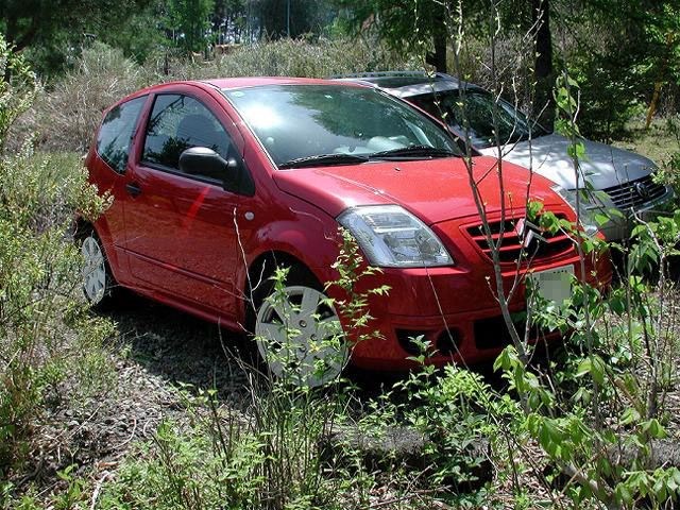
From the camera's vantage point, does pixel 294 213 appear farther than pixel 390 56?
No

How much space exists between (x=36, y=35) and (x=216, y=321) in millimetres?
14826

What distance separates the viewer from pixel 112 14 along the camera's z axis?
18453 mm

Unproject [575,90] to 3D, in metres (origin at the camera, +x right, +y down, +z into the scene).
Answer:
(2.70, -1.89, 10.16)

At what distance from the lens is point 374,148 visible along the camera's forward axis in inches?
204

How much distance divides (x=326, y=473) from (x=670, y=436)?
1421mm

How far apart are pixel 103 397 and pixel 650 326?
8.13ft

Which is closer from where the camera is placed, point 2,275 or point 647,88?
point 2,275

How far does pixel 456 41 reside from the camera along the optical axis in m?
2.80

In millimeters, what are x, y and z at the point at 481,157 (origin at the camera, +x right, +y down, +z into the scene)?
(914, -626, 5699)

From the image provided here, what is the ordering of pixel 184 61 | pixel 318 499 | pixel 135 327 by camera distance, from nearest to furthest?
1. pixel 318 499
2. pixel 135 327
3. pixel 184 61

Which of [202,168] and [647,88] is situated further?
[647,88]

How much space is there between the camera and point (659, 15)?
11094 mm

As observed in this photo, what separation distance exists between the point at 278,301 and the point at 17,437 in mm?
1192

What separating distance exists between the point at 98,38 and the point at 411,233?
18110 mm

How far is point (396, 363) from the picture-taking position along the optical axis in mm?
4172

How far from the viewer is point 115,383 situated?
14.2 ft

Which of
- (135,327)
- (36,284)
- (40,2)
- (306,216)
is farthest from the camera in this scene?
(40,2)

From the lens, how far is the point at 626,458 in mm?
3148

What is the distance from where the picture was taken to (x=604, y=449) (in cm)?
254

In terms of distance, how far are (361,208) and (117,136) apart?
2612mm

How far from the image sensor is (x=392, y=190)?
14.6 ft

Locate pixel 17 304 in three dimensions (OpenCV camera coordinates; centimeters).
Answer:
(-131, 20, 361)
